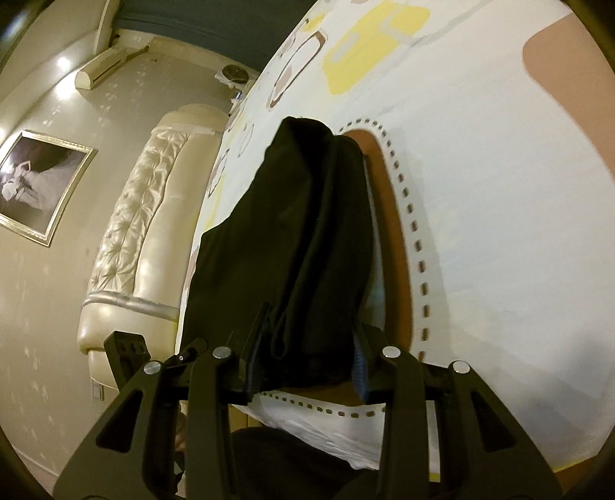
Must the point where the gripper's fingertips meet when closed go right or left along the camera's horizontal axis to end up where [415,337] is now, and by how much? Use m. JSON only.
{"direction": "right", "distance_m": 0.053}

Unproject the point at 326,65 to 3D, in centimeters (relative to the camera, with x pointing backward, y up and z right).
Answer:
(-29.8, 29.8, 3.1)

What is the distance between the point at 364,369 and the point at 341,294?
0.042 metres

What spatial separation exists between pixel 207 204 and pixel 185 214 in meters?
0.261

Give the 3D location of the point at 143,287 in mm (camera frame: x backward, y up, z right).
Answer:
(-921, -184, -789)

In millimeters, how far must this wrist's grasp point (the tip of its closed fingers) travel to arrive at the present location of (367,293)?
38

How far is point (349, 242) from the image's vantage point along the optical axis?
0.399 ft

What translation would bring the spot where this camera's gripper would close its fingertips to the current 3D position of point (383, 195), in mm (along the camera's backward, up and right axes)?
(-18, 72, 48)

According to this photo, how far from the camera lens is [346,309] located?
10.6 centimetres

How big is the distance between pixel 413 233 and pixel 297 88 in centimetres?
41.7

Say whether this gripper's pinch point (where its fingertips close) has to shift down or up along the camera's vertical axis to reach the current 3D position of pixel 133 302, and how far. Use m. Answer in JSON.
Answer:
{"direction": "down", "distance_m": 0.213}

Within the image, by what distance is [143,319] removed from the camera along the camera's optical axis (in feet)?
2.818

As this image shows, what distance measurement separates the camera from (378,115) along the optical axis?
0.168 meters

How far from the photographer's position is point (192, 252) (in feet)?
3.339

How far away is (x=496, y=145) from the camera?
0.083 m

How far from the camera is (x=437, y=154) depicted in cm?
11.5

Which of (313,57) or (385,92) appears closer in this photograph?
(385,92)

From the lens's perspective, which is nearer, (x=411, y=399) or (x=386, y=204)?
(x=411, y=399)

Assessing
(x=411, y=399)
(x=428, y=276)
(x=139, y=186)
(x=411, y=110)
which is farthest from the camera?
(x=139, y=186)

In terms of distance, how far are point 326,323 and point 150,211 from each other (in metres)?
1.367

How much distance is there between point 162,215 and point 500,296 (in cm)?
137.2

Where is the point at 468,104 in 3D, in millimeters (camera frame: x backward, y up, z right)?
(-97, 87, 97)

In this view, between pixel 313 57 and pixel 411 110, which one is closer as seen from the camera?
pixel 411 110

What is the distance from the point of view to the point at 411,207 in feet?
0.412

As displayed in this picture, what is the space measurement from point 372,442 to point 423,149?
0.590 ft

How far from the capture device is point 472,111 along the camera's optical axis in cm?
9.5

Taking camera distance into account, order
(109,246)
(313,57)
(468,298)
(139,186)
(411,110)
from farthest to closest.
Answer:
(139,186)
(109,246)
(313,57)
(411,110)
(468,298)
